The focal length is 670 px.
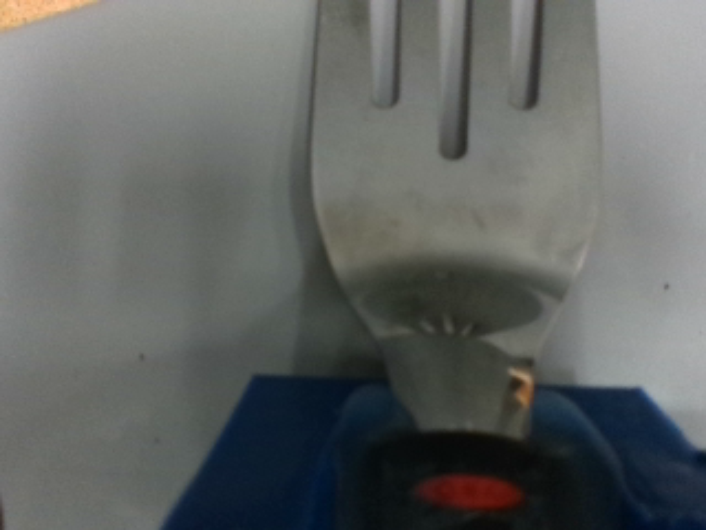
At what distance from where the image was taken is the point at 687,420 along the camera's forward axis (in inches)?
3.75

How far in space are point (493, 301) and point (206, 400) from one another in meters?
0.04

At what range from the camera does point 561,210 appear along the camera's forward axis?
97 mm

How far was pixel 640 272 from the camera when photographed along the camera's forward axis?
0.10 m

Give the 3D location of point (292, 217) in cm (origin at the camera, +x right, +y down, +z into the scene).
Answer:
(-1.1, -0.7, 10.2)

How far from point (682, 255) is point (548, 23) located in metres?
0.04

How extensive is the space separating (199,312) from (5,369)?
0.03m

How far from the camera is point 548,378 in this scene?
0.10m

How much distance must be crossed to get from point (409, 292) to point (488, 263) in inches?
0.48

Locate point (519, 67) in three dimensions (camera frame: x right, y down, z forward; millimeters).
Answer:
(24, -30, 103)

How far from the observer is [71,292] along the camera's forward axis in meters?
0.10

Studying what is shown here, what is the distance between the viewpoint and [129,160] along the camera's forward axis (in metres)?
0.10

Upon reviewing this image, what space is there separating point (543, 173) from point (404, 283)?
0.03m

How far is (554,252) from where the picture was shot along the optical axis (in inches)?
3.78

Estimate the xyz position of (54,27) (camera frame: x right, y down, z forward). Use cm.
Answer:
(-5.0, -3.8, 10.9)

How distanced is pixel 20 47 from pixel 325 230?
5.8 cm

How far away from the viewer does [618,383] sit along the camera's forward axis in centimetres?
9.7

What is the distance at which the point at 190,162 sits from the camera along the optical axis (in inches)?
4.09
